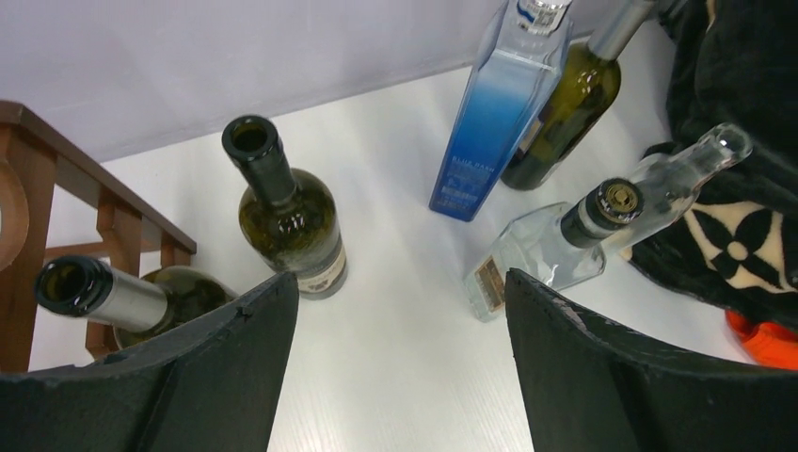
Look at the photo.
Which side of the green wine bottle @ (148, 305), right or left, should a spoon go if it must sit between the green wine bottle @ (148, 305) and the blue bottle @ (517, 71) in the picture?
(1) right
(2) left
(1) right
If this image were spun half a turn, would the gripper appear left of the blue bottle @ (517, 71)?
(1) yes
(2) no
(2) no
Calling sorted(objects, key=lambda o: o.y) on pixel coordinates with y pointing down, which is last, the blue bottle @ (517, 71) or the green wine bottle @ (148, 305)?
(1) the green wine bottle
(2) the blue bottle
(1) the green wine bottle
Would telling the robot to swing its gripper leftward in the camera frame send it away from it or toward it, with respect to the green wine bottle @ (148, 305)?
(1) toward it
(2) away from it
(1) toward it
